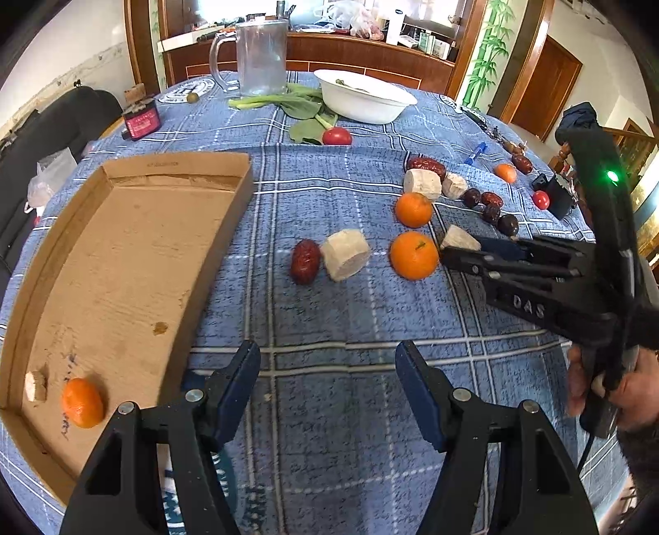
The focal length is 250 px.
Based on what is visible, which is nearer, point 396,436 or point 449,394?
point 449,394

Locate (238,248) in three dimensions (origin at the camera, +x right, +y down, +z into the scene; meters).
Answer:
(-0.068, -0.022, 0.184)

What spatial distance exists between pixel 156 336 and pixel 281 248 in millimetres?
110

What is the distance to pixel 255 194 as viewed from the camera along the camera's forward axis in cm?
21.5

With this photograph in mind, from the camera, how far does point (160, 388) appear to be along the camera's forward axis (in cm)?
9.5

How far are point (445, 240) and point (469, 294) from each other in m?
0.048

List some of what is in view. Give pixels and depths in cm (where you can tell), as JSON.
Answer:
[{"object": "orange", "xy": [414, 255], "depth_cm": 16.6}, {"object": "white bowl", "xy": [367, 99], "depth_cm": 25.6}, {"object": "pale chunk", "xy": [459, 239], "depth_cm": 18.3}, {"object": "clear jug", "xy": [258, 58]}, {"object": "cardboard box", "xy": [124, 255], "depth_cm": 16.5}, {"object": "tomato", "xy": [337, 136], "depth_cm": 24.3}]

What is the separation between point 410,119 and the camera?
33.6 centimetres

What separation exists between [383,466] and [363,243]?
144 millimetres

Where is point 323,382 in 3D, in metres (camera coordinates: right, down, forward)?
(-0.003, 0.062, 0.140)

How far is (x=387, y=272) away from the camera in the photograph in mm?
184

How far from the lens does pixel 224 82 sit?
0.290 metres

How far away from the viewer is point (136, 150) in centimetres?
24.3

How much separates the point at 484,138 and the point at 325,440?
19.92 inches

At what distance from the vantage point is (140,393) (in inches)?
4.57

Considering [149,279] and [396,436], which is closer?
[396,436]

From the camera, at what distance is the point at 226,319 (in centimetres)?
15.4
